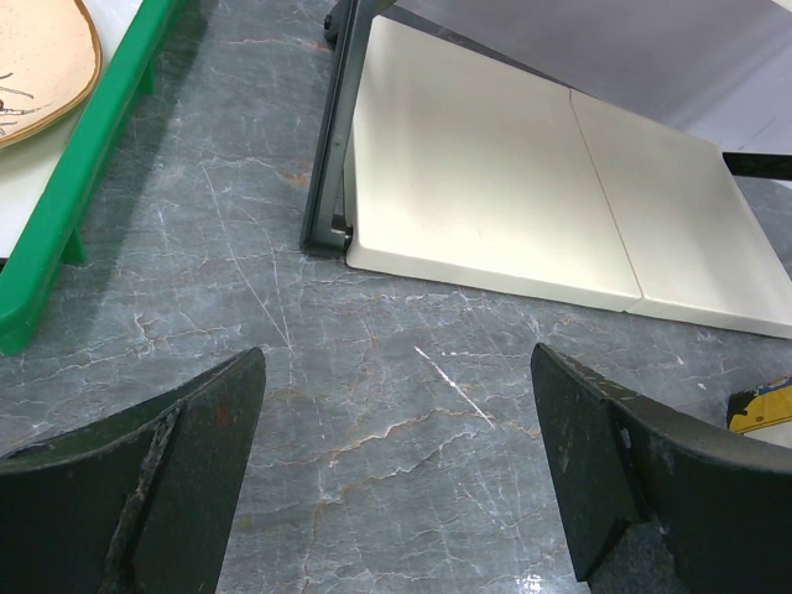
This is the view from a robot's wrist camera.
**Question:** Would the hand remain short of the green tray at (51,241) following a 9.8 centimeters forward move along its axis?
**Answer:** No.

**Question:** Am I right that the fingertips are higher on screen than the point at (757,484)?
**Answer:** Yes.

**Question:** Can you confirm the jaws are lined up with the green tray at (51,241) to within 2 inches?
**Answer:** No.

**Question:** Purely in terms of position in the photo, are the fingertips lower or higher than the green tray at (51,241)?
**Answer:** Lower.

